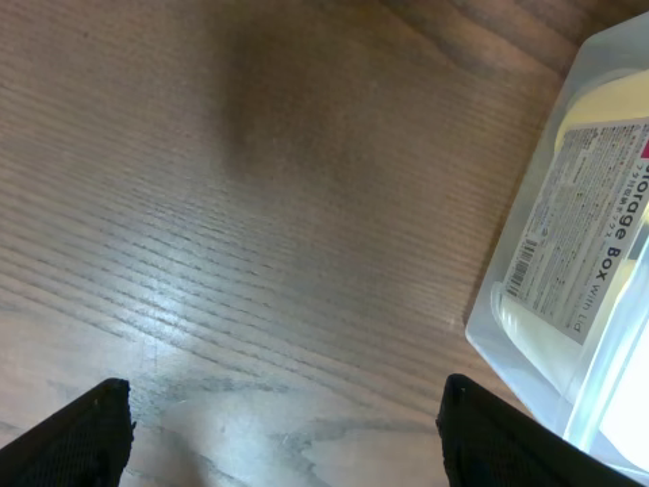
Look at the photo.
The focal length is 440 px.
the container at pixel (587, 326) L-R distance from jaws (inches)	right 4.1
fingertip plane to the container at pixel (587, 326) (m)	0.050
